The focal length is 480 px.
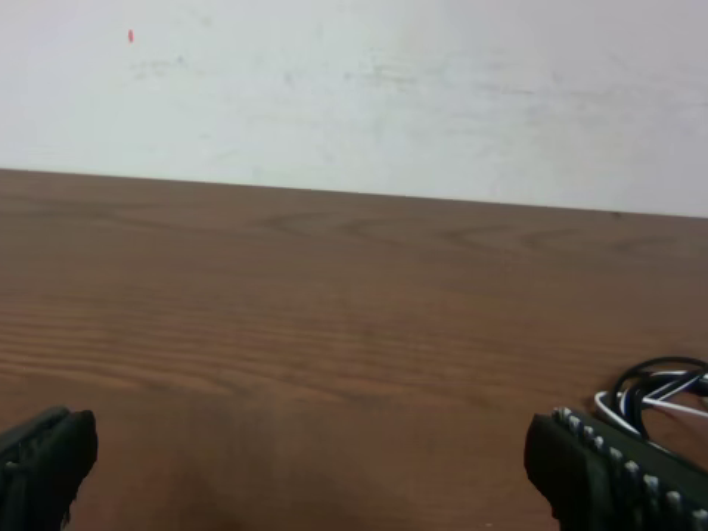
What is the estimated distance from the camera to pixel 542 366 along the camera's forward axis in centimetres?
37.5

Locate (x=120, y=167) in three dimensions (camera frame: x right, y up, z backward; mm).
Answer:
(-291, 122, -572)

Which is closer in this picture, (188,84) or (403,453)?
(403,453)

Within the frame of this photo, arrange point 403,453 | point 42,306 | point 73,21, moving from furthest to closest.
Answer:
1. point 73,21
2. point 42,306
3. point 403,453

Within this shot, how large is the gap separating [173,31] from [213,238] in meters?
0.231

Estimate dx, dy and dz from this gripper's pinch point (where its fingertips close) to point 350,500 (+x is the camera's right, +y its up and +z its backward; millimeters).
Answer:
(6, -95, -166)

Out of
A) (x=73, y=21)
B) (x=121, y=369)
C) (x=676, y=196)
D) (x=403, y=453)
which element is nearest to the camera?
(x=403, y=453)

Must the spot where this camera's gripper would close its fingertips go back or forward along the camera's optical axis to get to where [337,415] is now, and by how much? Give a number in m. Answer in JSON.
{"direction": "forward", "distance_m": 0.214}

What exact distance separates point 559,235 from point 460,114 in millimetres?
181

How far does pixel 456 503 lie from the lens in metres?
0.268

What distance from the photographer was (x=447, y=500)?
0.269m

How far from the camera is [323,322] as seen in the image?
0.388 meters

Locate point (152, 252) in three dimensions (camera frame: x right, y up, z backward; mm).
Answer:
(-193, 12, -443)

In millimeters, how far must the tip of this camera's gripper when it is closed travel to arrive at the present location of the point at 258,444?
208

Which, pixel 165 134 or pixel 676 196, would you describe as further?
pixel 676 196

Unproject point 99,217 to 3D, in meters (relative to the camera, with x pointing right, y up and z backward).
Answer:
(-0.272, 0.051, -0.489)

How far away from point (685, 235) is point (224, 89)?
0.578 meters

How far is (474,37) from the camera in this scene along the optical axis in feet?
1.740

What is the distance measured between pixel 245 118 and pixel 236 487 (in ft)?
1.382

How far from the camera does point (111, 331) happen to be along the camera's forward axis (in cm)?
34.7

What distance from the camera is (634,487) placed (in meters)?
0.069

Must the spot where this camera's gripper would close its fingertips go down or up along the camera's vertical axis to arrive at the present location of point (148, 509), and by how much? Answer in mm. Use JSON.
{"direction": "down", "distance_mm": 93}

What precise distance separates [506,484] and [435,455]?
42mm

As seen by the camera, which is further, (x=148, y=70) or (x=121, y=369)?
(x=148, y=70)

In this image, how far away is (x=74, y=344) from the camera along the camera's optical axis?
332 millimetres

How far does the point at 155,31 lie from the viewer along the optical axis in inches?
19.63

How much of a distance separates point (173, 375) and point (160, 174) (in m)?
0.342
